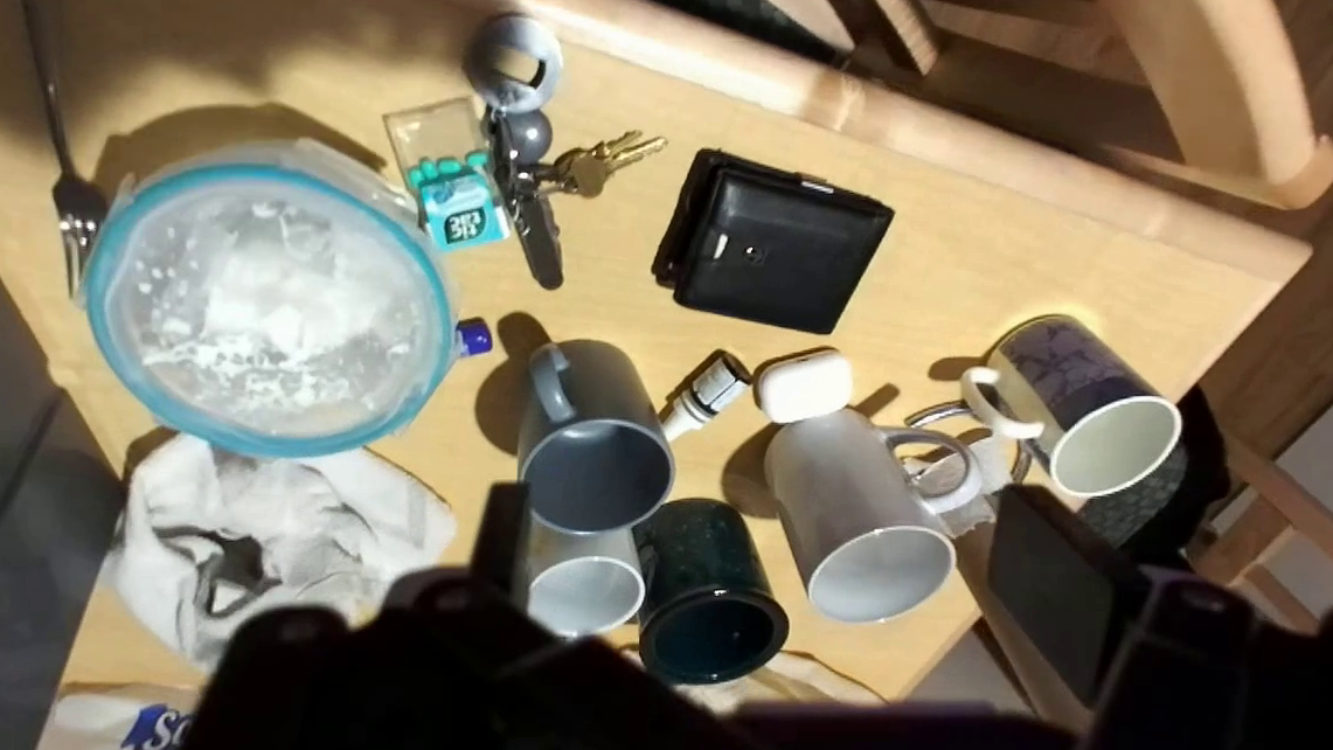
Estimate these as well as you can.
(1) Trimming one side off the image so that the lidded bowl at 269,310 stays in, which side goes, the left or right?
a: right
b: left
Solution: a
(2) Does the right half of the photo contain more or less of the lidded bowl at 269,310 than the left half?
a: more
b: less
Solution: b
